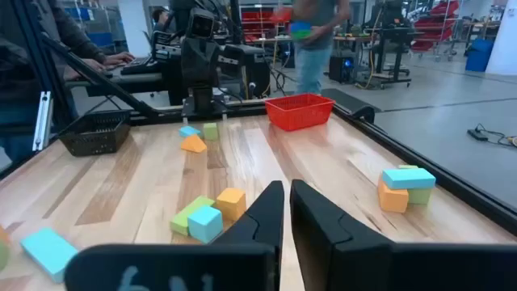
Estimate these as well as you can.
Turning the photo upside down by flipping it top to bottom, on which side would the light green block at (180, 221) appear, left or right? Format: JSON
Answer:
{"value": "left"}
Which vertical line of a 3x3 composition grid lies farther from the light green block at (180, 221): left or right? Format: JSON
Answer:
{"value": "right"}
